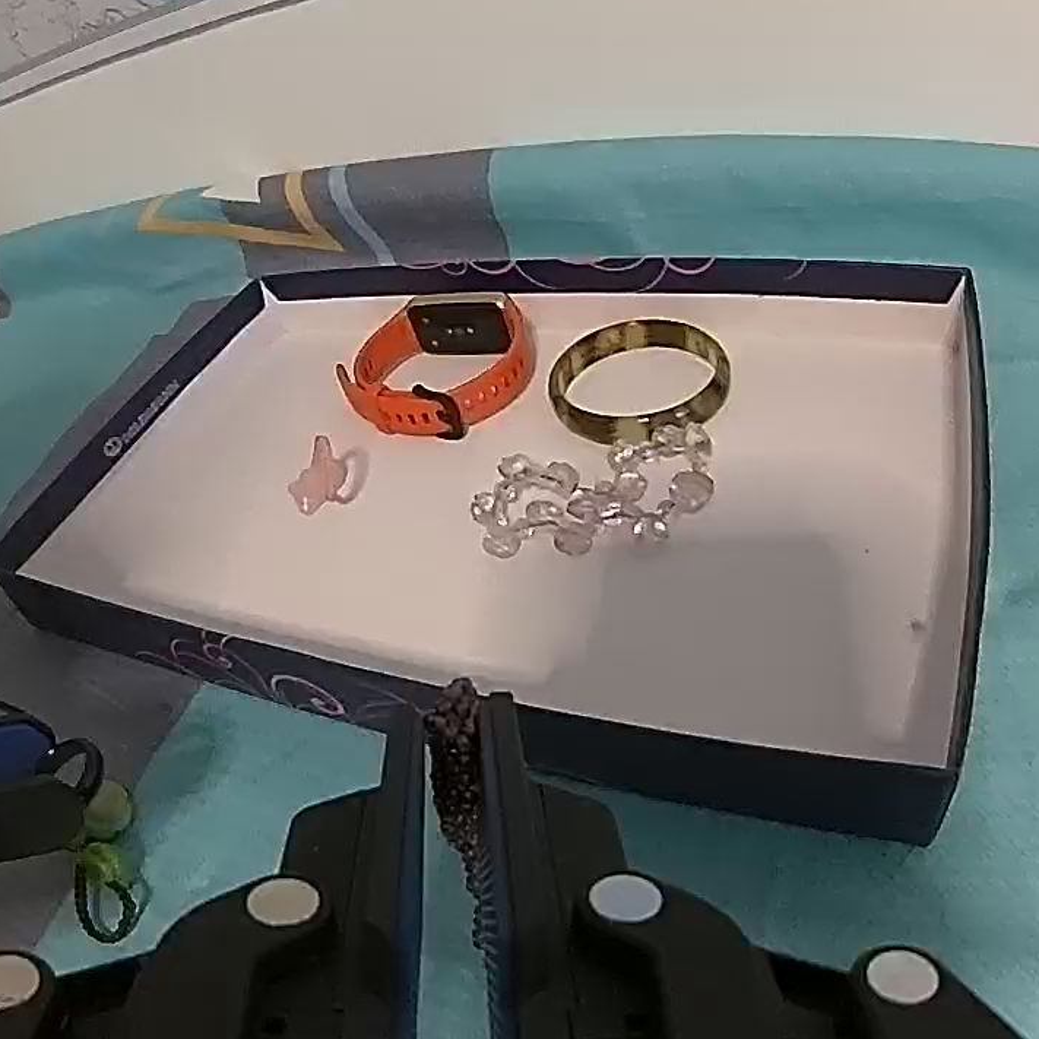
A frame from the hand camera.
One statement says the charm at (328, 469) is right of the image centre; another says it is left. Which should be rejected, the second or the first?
The first.

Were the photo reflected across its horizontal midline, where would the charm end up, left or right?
Left.

